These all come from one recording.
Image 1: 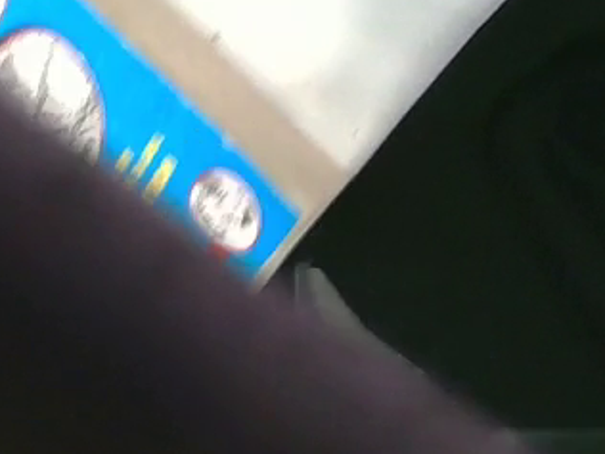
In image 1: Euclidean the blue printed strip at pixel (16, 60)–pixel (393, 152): 11 cm
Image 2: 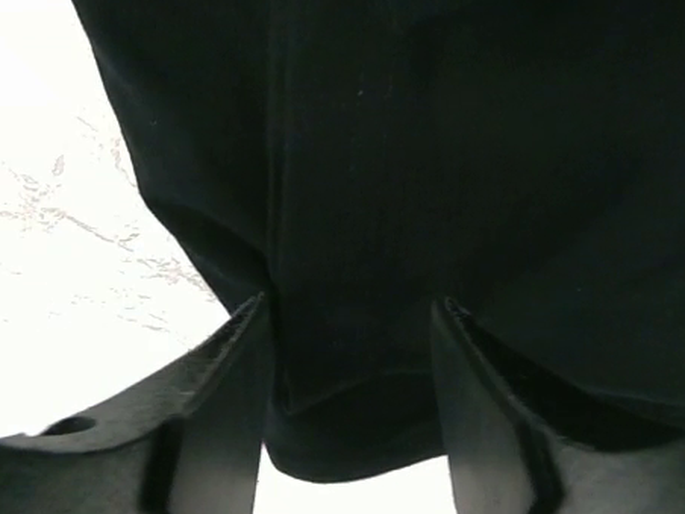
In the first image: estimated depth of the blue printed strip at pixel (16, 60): 21 cm
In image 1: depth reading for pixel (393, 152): 20 cm
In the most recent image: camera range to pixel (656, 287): 15 cm
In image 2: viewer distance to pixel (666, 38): 11 cm
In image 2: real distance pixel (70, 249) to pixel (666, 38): 16 cm
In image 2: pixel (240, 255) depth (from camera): 15 cm
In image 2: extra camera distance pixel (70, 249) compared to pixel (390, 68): 5 cm
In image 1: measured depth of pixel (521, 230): 19 cm
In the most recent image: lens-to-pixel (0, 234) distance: 17 cm
